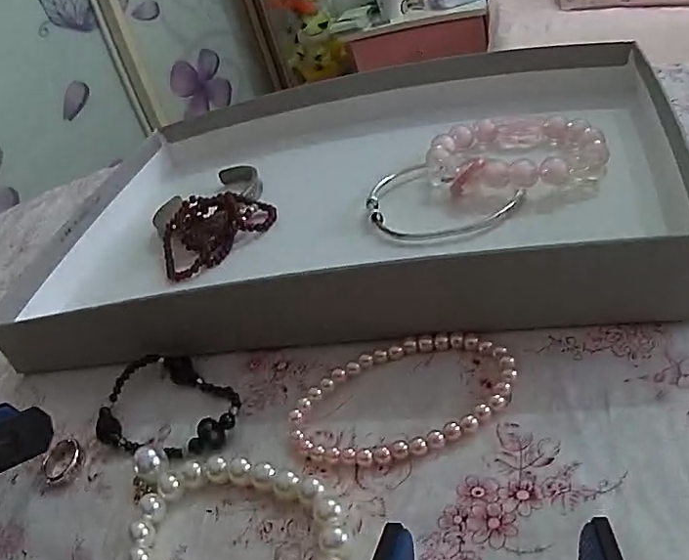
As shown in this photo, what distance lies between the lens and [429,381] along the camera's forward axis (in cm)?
18.7

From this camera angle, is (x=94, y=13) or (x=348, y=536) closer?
(x=348, y=536)

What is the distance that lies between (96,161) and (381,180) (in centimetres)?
133.2

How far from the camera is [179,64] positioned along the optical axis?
5.756 ft

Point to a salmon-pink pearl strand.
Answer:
[402, 403]

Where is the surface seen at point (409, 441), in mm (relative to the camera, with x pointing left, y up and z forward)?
(-18, -47, 172)

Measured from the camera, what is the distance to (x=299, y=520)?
0.534ft

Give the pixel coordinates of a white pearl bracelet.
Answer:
[236,535]

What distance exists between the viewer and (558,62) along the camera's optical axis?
320mm

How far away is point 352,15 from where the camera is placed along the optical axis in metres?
1.988

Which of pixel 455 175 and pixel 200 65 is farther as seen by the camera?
pixel 200 65

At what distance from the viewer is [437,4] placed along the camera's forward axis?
1.838 m

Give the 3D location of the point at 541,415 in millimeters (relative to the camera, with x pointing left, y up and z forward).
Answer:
(-56, -38, 162)

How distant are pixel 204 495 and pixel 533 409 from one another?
0.107 m

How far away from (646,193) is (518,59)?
5.47 inches

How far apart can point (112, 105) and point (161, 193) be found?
1.271m

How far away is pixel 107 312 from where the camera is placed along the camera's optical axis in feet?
0.758

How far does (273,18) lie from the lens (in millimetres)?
2110

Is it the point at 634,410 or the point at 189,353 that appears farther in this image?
the point at 189,353
